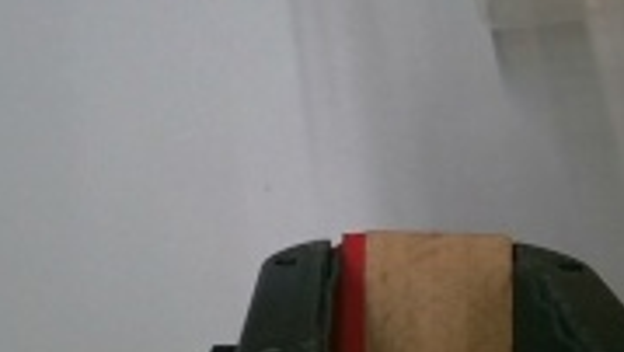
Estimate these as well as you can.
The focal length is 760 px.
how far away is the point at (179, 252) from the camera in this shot about 22.9 cm
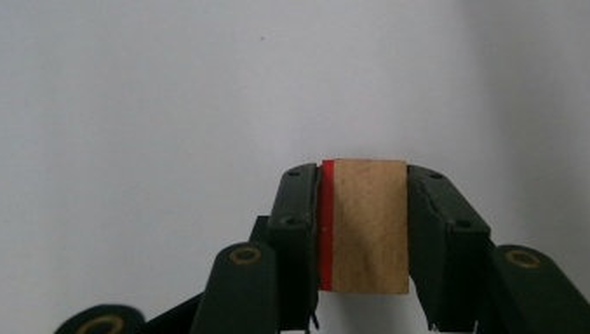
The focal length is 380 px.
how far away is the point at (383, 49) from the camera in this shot about 13.2 cm
